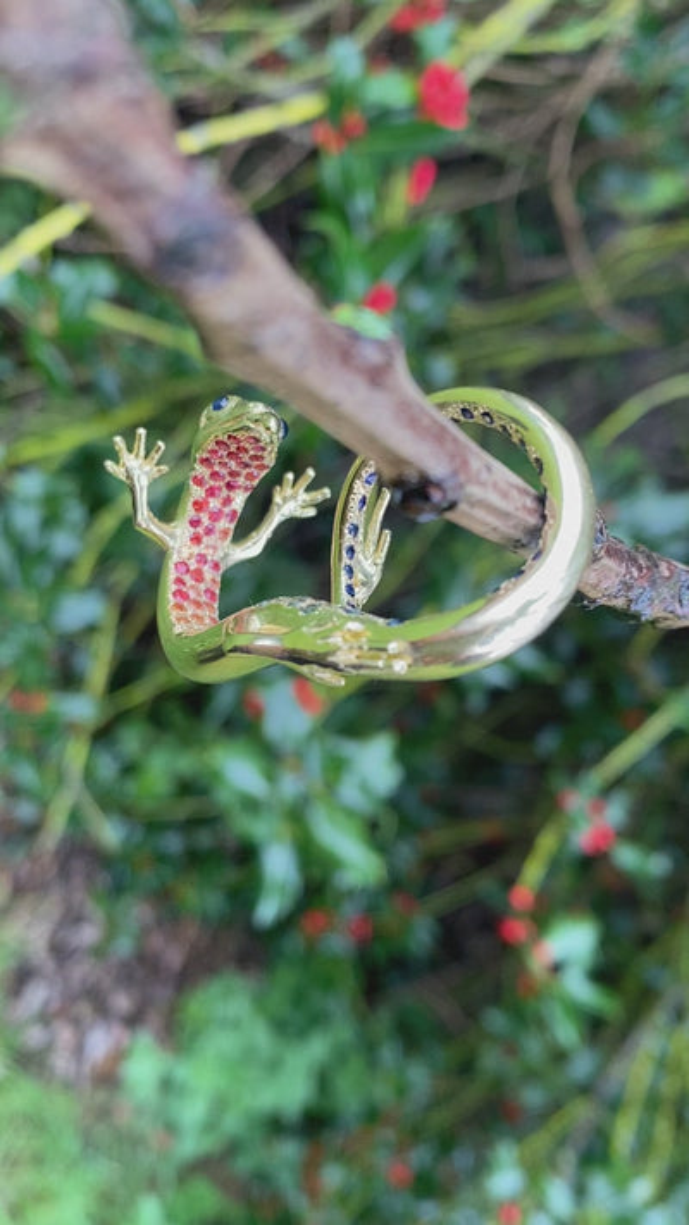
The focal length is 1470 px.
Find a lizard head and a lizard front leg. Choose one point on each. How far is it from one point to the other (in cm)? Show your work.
Lizard head: at (240, 422), depth: about 12.6 cm
Lizard front leg: at (140, 483), depth: about 13.9 cm
Difference across the image: about 1.1 cm
Depth difference = 13.9 - 12.6 = 1.3 cm
Distance = sqrt(difference across the image^2 + depth difference^2) = sqrt(1.1^2 + 1.3^2) = 1.7 cm
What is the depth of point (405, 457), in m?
0.099
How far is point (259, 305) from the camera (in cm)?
8.6
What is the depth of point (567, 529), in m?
0.109
